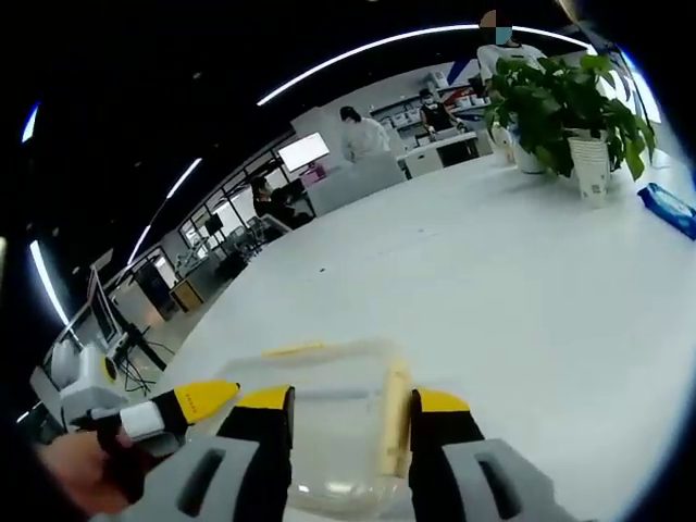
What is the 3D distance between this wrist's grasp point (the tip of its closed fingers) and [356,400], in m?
0.056

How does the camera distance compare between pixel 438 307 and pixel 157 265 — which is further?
pixel 157 265

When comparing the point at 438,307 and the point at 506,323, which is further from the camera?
the point at 438,307

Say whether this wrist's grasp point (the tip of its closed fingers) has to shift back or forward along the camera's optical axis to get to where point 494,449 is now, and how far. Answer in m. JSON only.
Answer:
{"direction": "back", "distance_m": 0.083}

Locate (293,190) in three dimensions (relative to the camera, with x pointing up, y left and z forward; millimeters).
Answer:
(1854, 1189, 4446)

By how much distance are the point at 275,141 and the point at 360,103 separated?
2.273 meters

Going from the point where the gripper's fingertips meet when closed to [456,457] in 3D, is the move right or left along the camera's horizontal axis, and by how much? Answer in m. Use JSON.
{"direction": "right", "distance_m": 0.021}

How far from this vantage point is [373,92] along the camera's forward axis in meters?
3.524

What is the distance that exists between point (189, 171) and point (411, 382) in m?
4.972

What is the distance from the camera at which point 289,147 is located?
2516 mm

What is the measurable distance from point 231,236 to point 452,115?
211.78 inches

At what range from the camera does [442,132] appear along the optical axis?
9.353 ft

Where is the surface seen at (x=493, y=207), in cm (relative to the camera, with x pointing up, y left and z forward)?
(13.8, -27.3, 36.0)

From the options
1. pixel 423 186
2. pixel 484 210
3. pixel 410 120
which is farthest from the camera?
pixel 410 120

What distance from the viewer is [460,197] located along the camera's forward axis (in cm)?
47.5

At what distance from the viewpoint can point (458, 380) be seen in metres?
0.156

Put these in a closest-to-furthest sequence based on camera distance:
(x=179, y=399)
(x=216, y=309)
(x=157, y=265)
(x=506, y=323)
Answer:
1. (x=179, y=399)
2. (x=506, y=323)
3. (x=216, y=309)
4. (x=157, y=265)

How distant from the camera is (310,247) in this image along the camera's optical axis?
0.681 m

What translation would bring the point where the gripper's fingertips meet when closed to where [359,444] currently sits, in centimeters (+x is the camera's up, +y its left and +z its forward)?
(-6.1, 0.5, 0.5)

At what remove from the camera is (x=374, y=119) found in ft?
12.365

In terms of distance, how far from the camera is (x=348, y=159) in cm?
214.0

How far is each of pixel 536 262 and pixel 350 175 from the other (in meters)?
0.907

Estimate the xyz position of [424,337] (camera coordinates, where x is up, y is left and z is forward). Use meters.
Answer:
(-0.057, -0.073, 0.211)

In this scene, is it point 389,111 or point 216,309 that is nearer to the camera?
point 216,309

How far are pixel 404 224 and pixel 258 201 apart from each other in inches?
79.34

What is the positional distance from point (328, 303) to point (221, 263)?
529.7 centimetres

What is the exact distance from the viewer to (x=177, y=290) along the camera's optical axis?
4112mm
